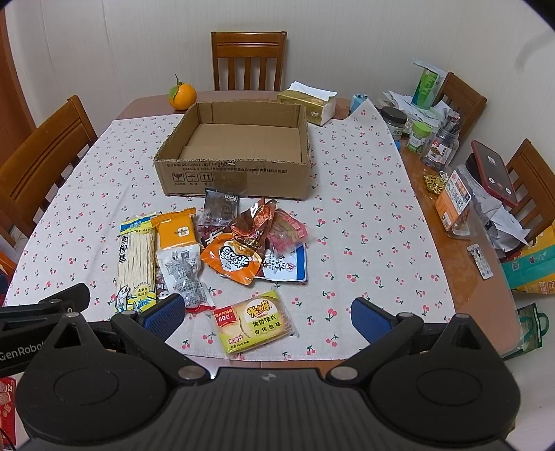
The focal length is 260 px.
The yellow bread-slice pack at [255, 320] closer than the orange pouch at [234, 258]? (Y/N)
Y

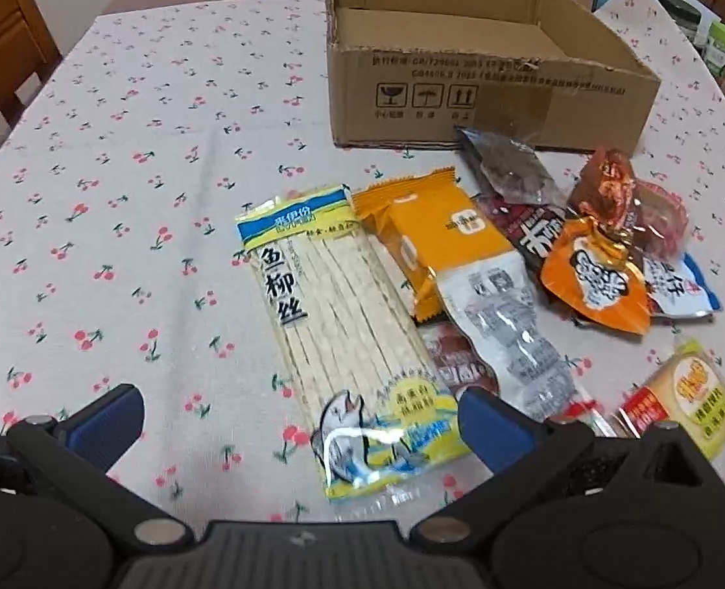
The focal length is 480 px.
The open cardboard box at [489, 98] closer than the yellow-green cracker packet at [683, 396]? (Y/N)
N

